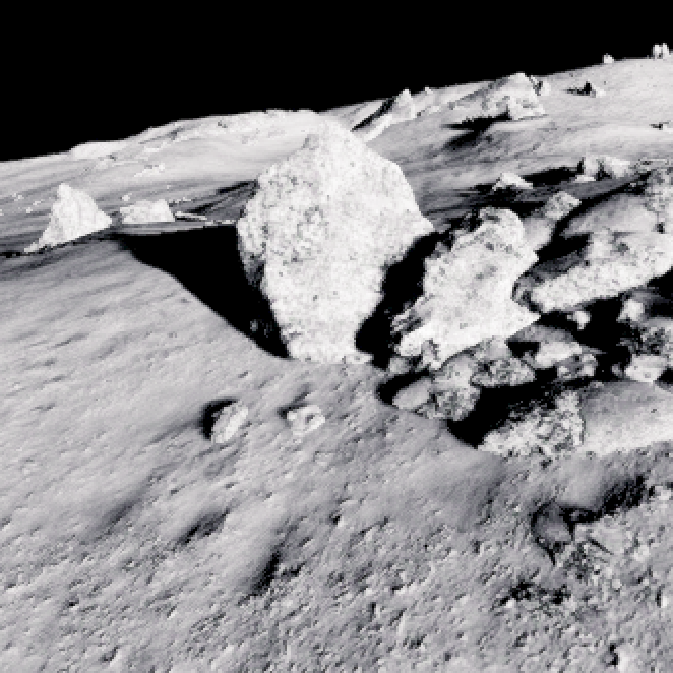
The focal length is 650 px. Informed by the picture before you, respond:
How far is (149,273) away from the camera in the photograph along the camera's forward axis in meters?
14.0

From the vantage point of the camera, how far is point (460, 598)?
6.00 metres

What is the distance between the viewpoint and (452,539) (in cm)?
652

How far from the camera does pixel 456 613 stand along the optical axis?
232 inches

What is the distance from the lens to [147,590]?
687cm

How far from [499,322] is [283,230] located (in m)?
3.69

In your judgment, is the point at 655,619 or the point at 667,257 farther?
the point at 667,257

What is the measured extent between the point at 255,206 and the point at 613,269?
17.8 feet

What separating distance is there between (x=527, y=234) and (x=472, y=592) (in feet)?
20.8

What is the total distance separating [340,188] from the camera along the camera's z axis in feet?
34.7

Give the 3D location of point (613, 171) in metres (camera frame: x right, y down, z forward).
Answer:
(15.19, -9.32, 36.43)

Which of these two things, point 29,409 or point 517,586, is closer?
point 517,586

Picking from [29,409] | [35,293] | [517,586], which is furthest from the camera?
[35,293]

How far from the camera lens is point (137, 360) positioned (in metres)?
10.8

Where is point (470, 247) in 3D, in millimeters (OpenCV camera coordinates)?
(1905, -1345, 9502)

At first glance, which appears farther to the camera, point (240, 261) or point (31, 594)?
point (240, 261)

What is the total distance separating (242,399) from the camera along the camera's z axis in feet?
30.5

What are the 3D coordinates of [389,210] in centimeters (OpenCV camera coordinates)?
(86, -213, 1071)

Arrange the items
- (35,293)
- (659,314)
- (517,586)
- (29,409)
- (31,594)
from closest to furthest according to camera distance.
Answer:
(517,586)
(31,594)
(659,314)
(29,409)
(35,293)

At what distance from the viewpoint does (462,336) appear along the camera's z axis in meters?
8.89

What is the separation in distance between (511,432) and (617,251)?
3535 mm

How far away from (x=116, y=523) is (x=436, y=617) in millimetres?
3782

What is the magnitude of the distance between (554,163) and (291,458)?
63.0 meters
